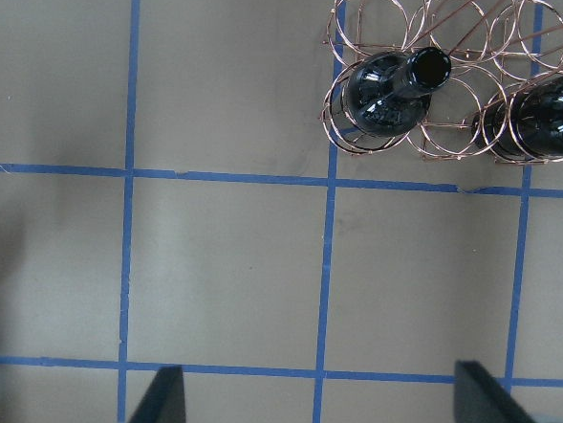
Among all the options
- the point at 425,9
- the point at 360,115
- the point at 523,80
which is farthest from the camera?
the point at 523,80

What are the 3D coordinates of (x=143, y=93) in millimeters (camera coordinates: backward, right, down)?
(-529, -164, -140)

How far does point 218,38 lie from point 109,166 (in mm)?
201

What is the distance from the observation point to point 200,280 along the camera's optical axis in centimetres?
54.6

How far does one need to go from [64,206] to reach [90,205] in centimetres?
3.1

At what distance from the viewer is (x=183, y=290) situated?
54.6cm

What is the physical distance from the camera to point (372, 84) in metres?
0.358

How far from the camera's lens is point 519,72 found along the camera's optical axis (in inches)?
20.85

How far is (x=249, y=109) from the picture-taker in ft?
1.740

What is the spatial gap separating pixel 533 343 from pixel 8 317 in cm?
65.3

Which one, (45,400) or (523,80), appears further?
(45,400)

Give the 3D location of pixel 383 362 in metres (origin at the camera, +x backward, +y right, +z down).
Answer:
(-0.554, 0.127, 0.187)

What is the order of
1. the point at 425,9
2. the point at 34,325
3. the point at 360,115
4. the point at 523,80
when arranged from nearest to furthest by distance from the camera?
the point at 360,115 → the point at 425,9 → the point at 523,80 → the point at 34,325

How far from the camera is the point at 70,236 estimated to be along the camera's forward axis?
0.541 m

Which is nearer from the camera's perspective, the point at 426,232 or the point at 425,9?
the point at 425,9

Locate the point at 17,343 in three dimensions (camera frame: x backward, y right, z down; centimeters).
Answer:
(-55.1, -32.7, 16.3)

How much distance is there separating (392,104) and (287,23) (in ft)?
0.760

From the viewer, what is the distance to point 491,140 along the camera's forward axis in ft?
1.542

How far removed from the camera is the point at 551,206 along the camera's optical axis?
21.29 inches

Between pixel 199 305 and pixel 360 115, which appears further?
pixel 199 305

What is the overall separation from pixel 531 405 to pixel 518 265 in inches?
7.10

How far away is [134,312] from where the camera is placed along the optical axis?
1.799ft

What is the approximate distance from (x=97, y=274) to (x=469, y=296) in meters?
0.458
